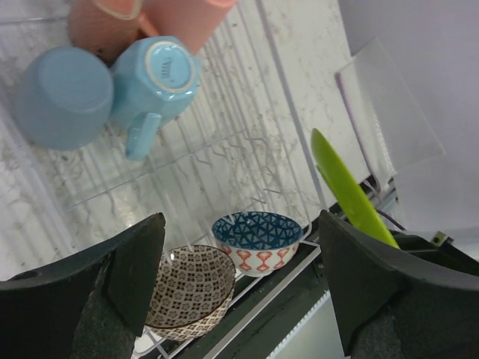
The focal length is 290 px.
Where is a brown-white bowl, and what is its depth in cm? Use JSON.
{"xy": [191, 297], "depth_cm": 35.8}
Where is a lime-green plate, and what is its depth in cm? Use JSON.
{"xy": [353, 201], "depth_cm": 22.5}
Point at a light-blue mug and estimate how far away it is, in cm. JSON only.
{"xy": [157, 72], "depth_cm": 25.4}
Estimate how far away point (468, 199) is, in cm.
70.1
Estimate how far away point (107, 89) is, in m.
0.232
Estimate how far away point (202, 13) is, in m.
0.281
